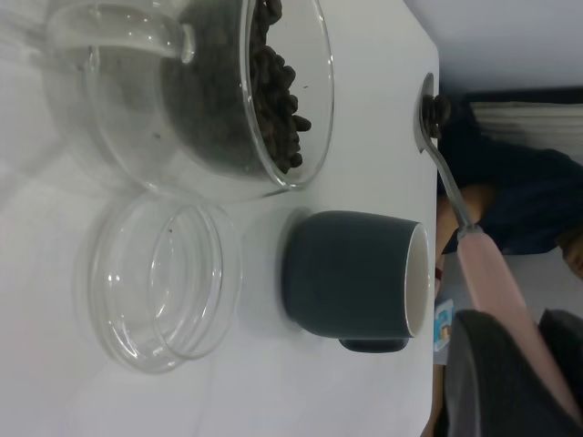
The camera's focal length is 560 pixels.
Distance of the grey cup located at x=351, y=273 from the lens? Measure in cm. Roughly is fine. 36
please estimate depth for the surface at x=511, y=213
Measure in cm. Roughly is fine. 127
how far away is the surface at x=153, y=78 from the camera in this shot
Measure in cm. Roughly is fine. 22
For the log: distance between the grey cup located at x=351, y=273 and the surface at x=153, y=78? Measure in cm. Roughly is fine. 19
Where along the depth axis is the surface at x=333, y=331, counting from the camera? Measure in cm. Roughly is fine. 38
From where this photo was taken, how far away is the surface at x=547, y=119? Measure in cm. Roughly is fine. 113
